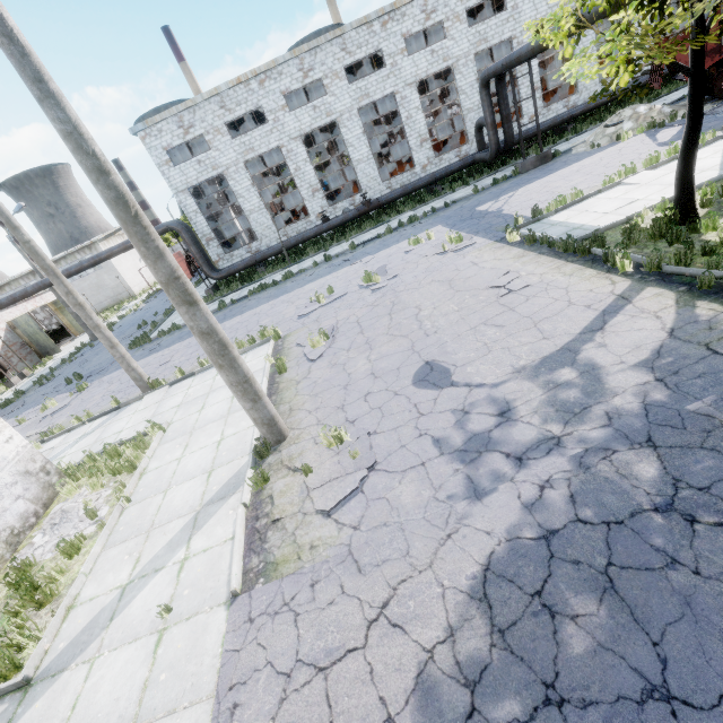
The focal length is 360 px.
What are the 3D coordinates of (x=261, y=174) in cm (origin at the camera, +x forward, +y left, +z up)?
(4247, 1175, 2196)

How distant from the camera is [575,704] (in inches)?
111

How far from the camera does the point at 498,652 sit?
128 inches

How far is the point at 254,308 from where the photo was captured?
17.7 meters

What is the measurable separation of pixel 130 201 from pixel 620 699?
7.64 meters

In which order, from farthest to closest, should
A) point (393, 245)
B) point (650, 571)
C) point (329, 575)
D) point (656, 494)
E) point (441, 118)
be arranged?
point (441, 118) > point (393, 245) > point (329, 575) > point (656, 494) > point (650, 571)

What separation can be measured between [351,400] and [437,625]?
449 centimetres

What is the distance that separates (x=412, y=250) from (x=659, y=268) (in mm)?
9532

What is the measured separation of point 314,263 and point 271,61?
15.0 metres

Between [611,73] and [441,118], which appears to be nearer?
[611,73]

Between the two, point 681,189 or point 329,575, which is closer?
point 329,575

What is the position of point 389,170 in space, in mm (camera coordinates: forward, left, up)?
(30672, -2348, 16247)

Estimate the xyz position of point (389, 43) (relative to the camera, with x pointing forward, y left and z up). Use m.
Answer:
(24.50, -1.88, 21.55)

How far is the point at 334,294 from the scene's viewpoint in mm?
14500

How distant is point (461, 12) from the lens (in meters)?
24.4

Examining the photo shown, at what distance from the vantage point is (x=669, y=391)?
482 cm

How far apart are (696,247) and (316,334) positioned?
931cm

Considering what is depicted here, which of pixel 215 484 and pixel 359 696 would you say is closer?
pixel 359 696

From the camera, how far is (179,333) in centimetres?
1961

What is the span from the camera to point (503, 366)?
661 cm

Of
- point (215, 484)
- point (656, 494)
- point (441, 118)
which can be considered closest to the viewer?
point (656, 494)

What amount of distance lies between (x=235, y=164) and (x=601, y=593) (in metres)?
30.2

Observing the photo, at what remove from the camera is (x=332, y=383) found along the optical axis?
28.0 ft
